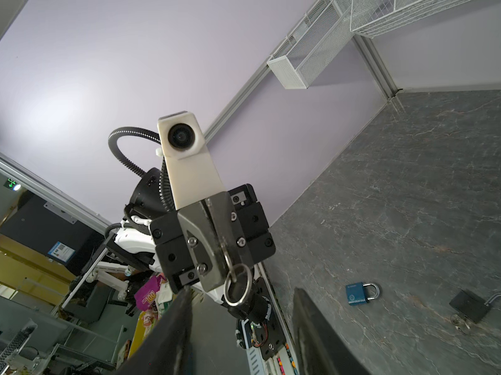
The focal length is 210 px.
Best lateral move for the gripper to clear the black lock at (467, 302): left.
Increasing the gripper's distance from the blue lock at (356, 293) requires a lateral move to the left.
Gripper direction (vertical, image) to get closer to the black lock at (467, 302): down.
